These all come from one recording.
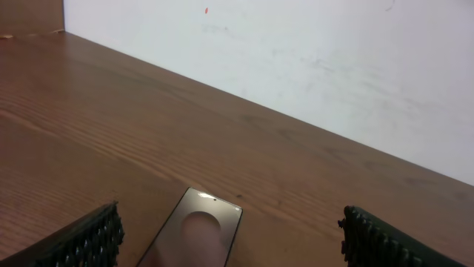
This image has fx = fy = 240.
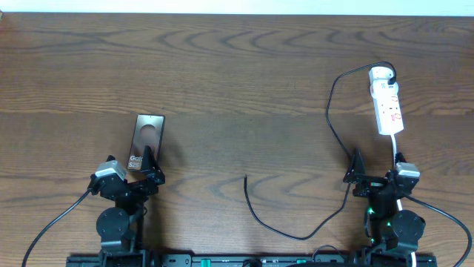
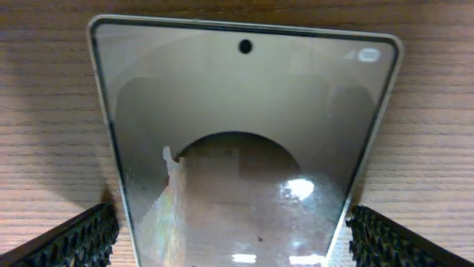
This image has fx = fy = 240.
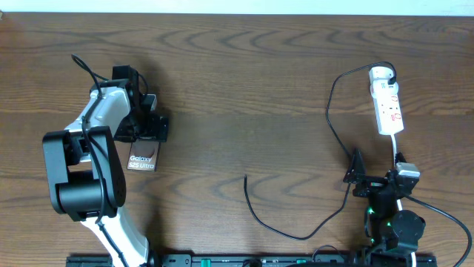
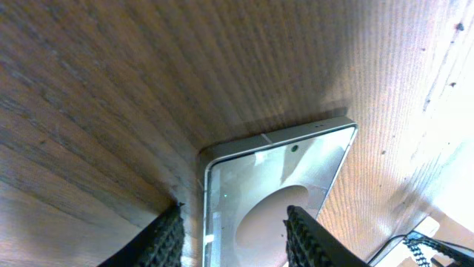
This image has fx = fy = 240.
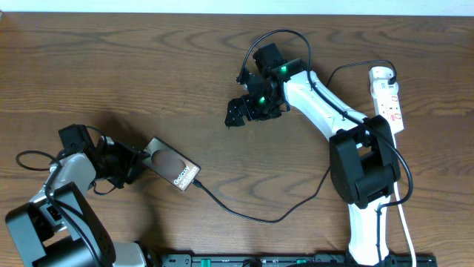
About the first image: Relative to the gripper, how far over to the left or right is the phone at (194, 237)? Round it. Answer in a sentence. The side offset from the fingertips to the phone at (194, 237) works out to 5 centimeters to the left.
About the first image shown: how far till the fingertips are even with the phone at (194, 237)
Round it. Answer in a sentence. Projected onto the approach axis, the distance from the fingertips to the phone at (194, 237) comes to 12 centimeters.
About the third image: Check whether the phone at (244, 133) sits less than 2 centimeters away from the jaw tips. Nope
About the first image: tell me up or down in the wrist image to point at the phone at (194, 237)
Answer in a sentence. To aim directly at the phone at (194, 237), the end effector must shift, in its own camera frame, down.
